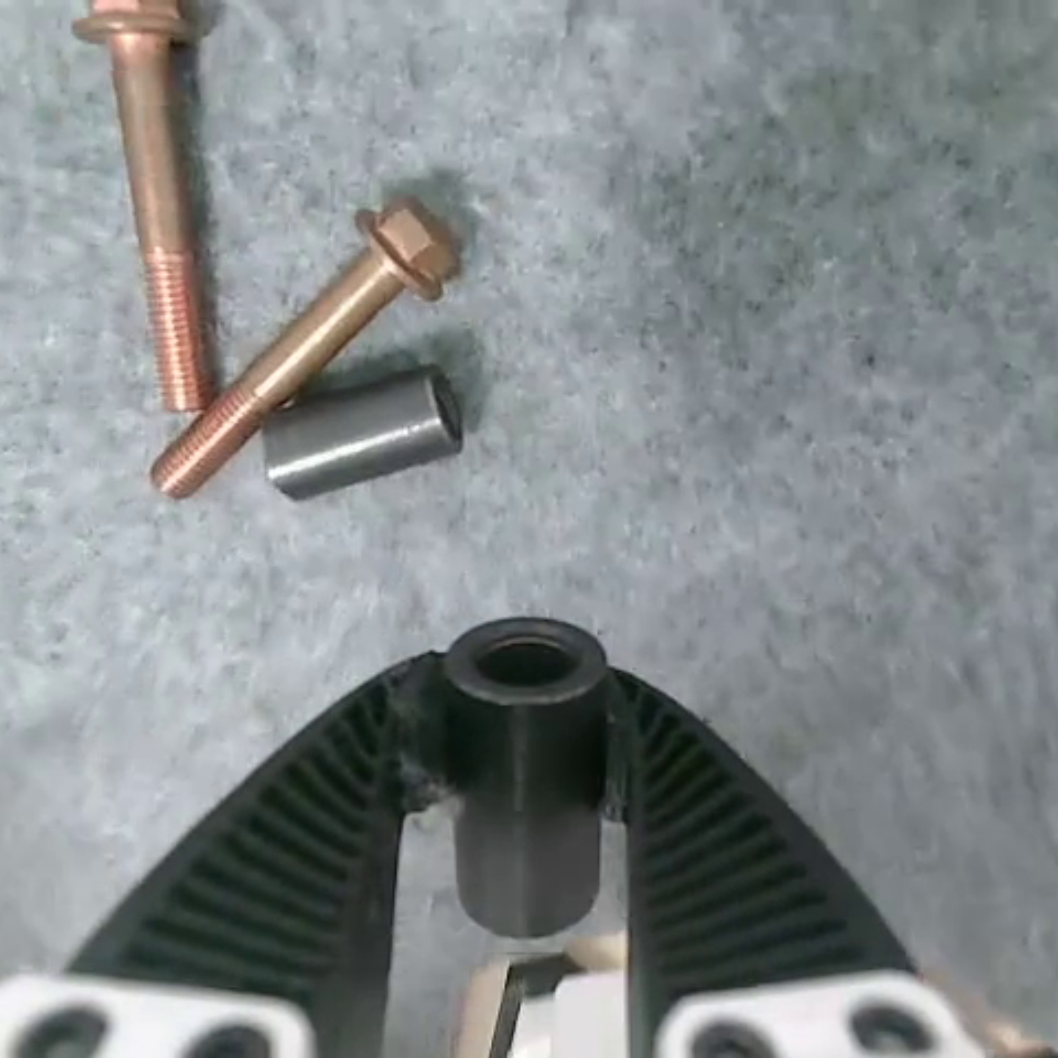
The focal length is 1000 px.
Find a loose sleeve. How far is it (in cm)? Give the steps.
Pixel: (366, 433)
Edge pixels: (265, 460), (459, 403)
Size in pixels = √((459 - 265)² + (460 - 403)²) = 202 px
Physical size ≈ 3.7 cm
Depth = focal length · physical size / size in pixels = 1000 · 3.7 / 202 = 18.3 cm
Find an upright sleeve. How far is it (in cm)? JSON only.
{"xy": [523, 781], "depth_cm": 11.5}
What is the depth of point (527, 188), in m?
0.183
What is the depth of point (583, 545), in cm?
19.7
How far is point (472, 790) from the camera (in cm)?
11.8
